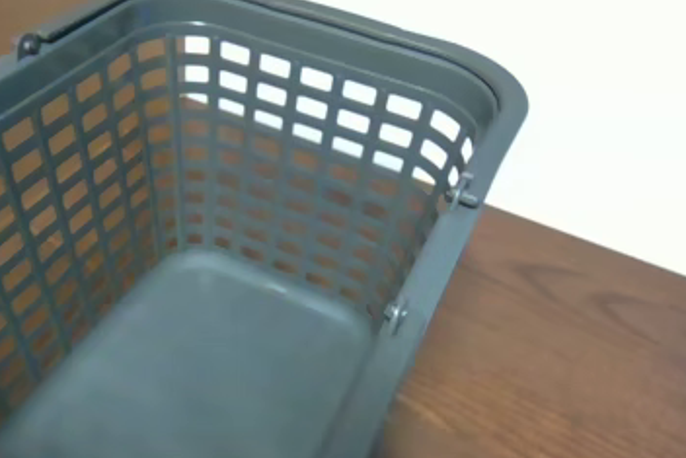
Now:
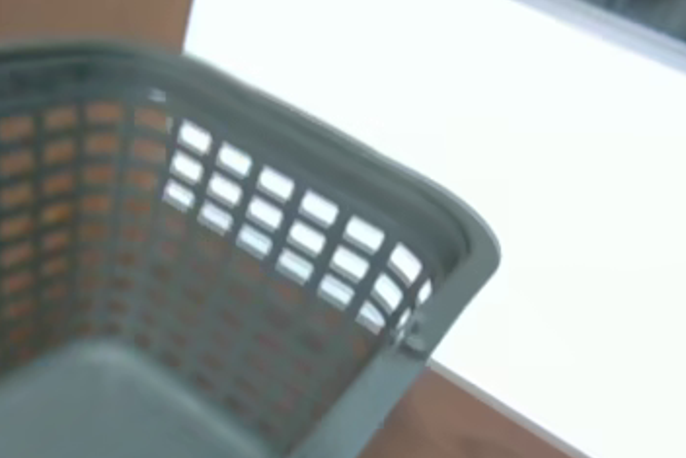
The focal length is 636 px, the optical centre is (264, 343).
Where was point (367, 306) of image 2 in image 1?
[417, 170]
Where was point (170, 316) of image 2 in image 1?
[244, 217]
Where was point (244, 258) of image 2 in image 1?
[299, 151]
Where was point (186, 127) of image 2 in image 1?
[224, 46]
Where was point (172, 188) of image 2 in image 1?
[222, 103]
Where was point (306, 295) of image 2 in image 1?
[361, 171]
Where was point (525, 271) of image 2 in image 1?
[555, 98]
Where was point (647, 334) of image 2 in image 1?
[682, 132]
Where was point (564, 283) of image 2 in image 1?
[595, 101]
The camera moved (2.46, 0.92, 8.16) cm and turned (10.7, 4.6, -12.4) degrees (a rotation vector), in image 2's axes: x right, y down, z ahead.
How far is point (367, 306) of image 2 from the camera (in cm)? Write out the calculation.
Same point in image 1: (417, 170)
Lens distortion: small
With the camera's turn undone = (417, 170) rotated by (-10.7, -4.6, 12.4) degrees = (380, 323)
Parallax in y = 323 - 306 = 17 px
Pixels from centre = 323 - 343 = -20 px
Depth = (focal length * move down - pixels from centre * move ahead) / parallax = (636 * 0.92 - (-20) * 8.16) / 17 = (585.12 - (-163.2)) / 17 = 748.32 / 17 = 44.0 cm
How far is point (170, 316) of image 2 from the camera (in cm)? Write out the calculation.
Same point in image 1: (244, 217)
Lens distortion: small
With the camera's turn undone = (244, 217) rotated by (-10.7, -4.6, 12.4) degrees = (208, 329)
Parallax in x = 208 - 170 = 38 px
Pixels from centre = 208 - 264 = -56 px
Depth = (focal length * move right - pixels from centre * move ahead) / parallax = (636 * 2.46 - (-56) * 8.16) / 38 = (1564.56 - (-456.96)) / 38 = 2021.52 / 38 = 53.2 cm
